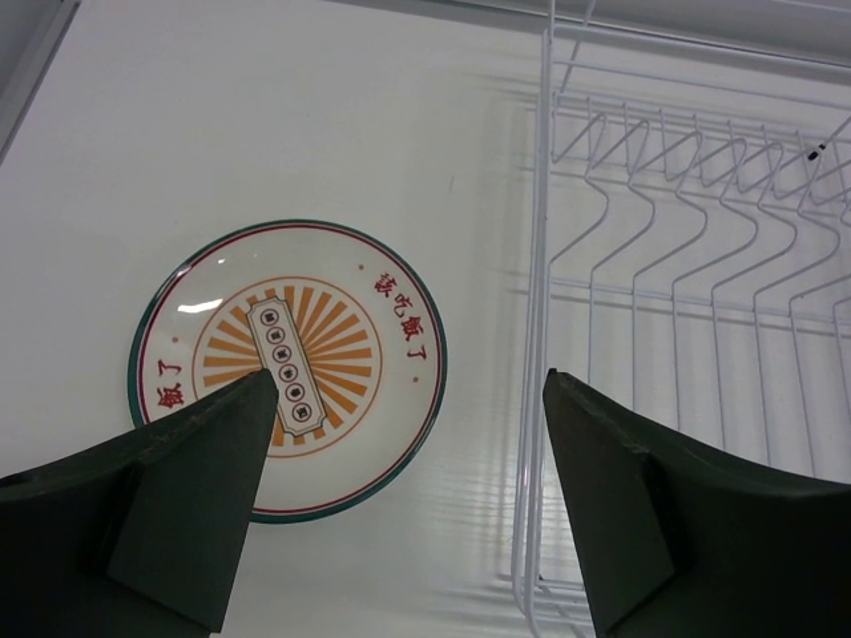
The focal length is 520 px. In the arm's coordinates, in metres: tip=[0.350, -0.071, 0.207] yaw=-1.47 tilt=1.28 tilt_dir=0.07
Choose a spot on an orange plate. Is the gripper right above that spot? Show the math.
Orange plate: pixel (334, 306)
Where the gripper would land: (387, 471)
Error right in the picture ≈ -0.039 m
Error up in the picture ≈ 0.112 m
Picture right, in the arm's axes = (cos(yaw), sin(yaw)) = (cos(-1.47), sin(-1.47)) = (0.101, -0.995)
Picture up, in the arm's axes = (-sin(yaw), cos(yaw)) = (0.995, 0.101)
Move = error right · picture right + error up · picture up = -0.039 · (0.101, -0.995) + 0.112 · (0.995, 0.101) = (0.108, 0.050) m
Goal = tip + move = (0.350, -0.071) + (0.108, 0.050) = (0.458, -0.021) m
Length of the move = √(0.108² + 0.050²) = 0.119 m
Lined up (within 0.02 m)? 0.119 ≥ 0.02, so no
